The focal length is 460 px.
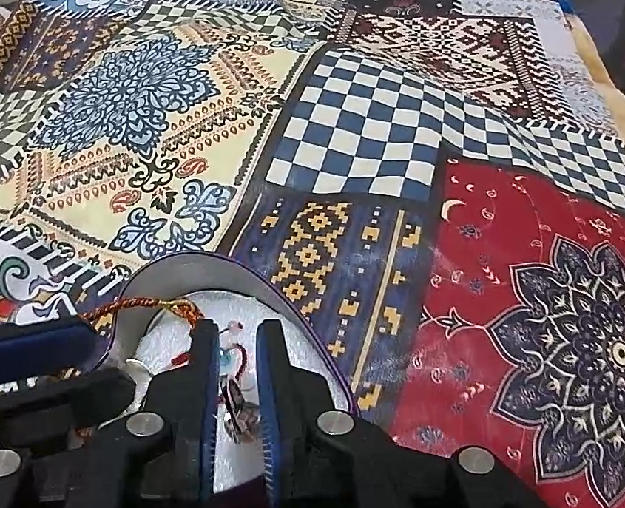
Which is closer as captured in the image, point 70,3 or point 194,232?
point 194,232

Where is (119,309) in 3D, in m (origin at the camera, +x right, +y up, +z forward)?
(-0.071, -0.021, 0.158)

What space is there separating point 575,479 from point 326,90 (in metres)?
0.237

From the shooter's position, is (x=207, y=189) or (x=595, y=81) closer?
(x=207, y=189)

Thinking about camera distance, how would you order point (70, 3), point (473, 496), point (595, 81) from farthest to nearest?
point (70, 3) > point (595, 81) > point (473, 496)

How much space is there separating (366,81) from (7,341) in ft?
0.796

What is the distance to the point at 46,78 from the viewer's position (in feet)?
1.248

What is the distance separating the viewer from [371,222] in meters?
0.207

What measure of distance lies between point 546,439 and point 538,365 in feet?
0.098

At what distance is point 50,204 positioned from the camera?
0.714 feet

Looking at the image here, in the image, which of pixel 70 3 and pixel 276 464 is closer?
pixel 276 464

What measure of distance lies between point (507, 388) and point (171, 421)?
5.05 inches

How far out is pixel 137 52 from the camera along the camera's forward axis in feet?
0.981

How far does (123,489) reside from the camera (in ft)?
0.197

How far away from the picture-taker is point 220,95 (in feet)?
0.844

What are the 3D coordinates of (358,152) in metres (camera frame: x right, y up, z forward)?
(0.025, 0.053, 0.240)

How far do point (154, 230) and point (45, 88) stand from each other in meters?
0.282

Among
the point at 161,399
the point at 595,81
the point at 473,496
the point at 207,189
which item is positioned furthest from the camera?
the point at 595,81

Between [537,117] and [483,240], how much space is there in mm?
183

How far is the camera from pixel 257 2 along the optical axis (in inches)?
16.95

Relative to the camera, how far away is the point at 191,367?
0.098m

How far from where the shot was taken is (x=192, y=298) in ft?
0.572

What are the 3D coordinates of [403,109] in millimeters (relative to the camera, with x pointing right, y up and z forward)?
(55, 83, 256)
